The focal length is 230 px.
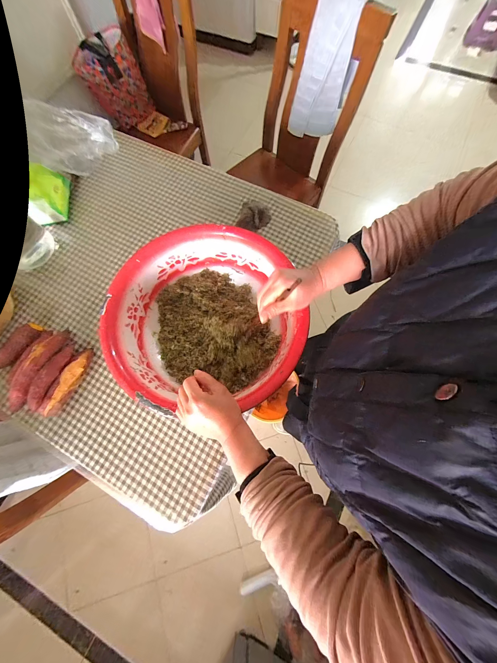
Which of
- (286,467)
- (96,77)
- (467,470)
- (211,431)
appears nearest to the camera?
(467,470)

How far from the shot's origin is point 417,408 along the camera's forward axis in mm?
164

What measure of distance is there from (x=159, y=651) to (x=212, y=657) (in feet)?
0.85

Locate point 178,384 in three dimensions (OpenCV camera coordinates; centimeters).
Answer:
(-15.0, 11.4, 50.7)

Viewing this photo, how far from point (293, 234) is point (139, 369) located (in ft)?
1.70

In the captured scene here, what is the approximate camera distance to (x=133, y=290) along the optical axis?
1.633 ft

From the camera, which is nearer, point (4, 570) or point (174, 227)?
point (174, 227)

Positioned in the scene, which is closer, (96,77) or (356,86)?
(356,86)

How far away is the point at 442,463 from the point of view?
0.14m

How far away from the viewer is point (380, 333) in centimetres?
23.8

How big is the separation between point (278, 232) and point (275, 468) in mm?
571

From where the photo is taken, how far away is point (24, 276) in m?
0.63

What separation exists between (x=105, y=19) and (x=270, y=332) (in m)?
1.71

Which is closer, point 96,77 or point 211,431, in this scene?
point 211,431

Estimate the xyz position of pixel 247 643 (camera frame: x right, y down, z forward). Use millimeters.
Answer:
(-3, 1293, 971)

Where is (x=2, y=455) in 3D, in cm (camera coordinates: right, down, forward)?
(-62.3, 31.4, 59.4)

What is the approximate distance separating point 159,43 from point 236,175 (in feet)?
2.04

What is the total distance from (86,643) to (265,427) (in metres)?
1.21

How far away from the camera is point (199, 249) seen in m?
0.54

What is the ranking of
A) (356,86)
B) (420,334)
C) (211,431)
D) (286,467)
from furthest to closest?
(356,86) → (211,431) → (286,467) → (420,334)

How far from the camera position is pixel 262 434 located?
1251 millimetres

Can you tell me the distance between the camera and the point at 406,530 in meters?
0.15

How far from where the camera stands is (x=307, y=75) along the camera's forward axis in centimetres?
90.5
